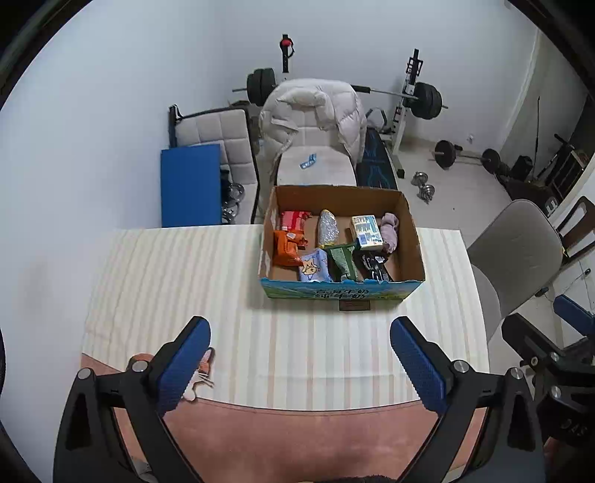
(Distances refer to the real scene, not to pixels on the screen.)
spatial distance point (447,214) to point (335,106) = 117.4 centimeters
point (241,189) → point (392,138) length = 148.8 centimeters
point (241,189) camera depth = 106.6 centimeters
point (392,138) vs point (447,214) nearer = point (447,214)
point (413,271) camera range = 44.4 centimeters
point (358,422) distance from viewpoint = 35.3 centimeters
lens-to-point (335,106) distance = 102.7 centimeters
